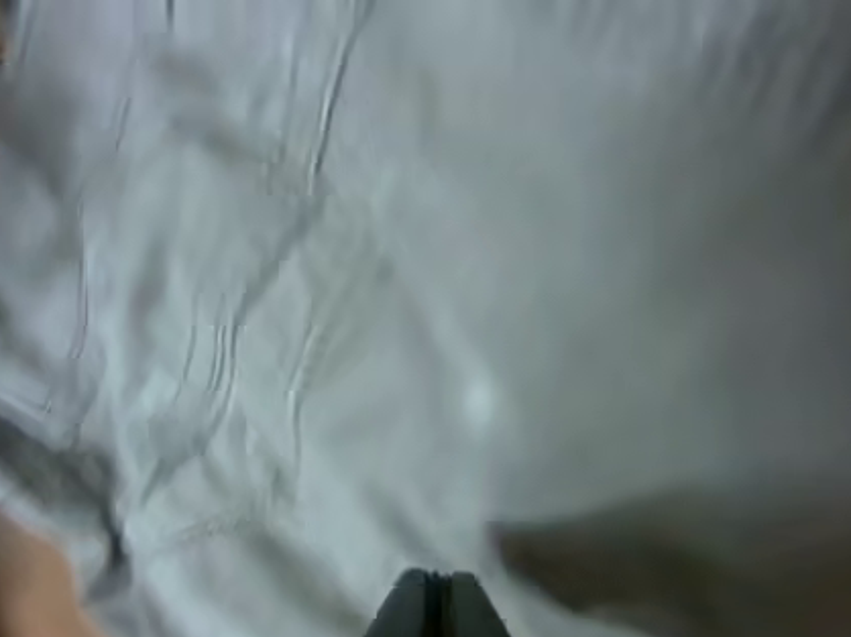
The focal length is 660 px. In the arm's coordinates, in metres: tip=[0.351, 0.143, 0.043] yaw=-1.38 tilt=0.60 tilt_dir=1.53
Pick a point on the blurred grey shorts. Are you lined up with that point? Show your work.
Blurred grey shorts: pixel (400, 306)
Going straight down, the gripper lands at: (535, 511)
Offset right in the picture: about -0.033 m
Offset up in the picture: about 0.034 m
Picture right, in the arm's axes = (cos(yaw), sin(yaw)) = (cos(-1.38), sin(-1.38)) = (0.190, -0.982)
Picture up, in the arm's axes = (-sin(yaw), cos(yaw)) = (0.982, 0.190)
Move = offset right * picture right + offset up * picture up = -0.033 * (0.190, -0.982) + 0.034 * (0.982, 0.190) = (0.027, 0.039) m
Target = tip + move = (0.351, 0.143) + (0.027, 0.039) = (0.378, 0.182) m
Length of the move = sqrt(0.027^2 + 0.039^2) = 0.047 m
Lined up (within 0.02 m)? 0.047 >= 0.02, so no
